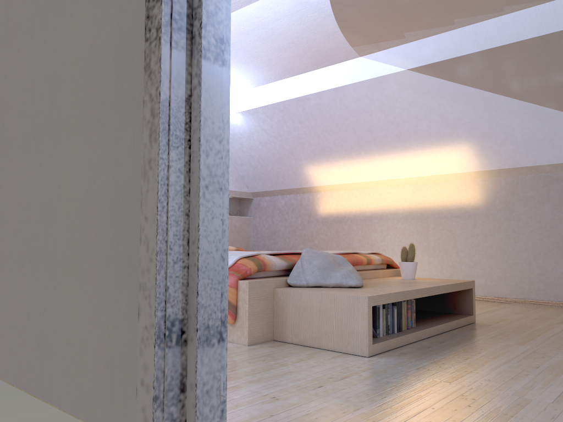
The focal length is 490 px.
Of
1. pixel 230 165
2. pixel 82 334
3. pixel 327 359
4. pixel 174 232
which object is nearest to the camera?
pixel 174 232

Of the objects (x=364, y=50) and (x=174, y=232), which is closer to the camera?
(x=174, y=232)

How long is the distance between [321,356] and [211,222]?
1.55 metres

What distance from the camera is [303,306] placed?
9.00ft

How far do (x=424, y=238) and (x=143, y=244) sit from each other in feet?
15.2

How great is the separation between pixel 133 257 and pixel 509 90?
387 cm

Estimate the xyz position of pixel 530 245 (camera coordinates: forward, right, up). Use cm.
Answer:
(464, 237, -33)

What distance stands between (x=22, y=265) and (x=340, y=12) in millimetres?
2973

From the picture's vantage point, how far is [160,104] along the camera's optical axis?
1099 mm

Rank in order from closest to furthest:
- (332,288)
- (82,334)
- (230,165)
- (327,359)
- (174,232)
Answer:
(174,232), (82,334), (327,359), (332,288), (230,165)

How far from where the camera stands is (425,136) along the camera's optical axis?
4.96 metres

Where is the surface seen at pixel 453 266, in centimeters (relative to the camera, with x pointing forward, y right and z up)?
(511, 181, -58)

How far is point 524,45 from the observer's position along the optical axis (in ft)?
12.9

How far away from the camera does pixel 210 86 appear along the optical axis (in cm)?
116

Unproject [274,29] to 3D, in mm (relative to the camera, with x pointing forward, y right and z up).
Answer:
(4137, -63, 1537)

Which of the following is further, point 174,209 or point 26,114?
point 26,114

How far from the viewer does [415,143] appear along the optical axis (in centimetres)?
508

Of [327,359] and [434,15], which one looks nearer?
[327,359]

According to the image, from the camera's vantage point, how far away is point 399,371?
7.20 ft

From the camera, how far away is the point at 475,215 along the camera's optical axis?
196 inches

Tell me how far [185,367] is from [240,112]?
17.1 feet

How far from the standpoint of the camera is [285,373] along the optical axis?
84.6 inches

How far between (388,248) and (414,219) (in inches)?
18.0
